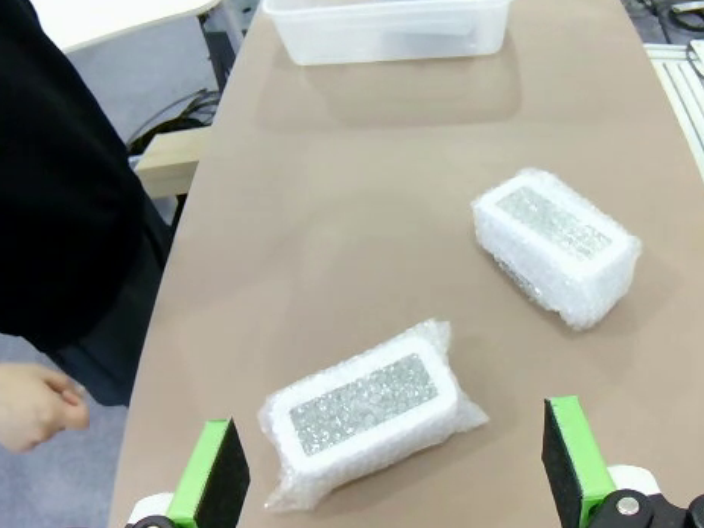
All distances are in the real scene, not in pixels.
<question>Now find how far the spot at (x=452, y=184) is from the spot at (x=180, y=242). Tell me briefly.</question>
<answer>30.7 cm</answer>
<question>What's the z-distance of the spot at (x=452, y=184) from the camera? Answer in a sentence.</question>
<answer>Its depth is about 58.0 cm.</answer>
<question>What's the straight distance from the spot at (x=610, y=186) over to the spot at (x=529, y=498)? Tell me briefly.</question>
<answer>33.7 cm or so.</answer>
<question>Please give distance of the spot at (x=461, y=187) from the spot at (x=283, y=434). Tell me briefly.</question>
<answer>About 31.9 cm.</answer>
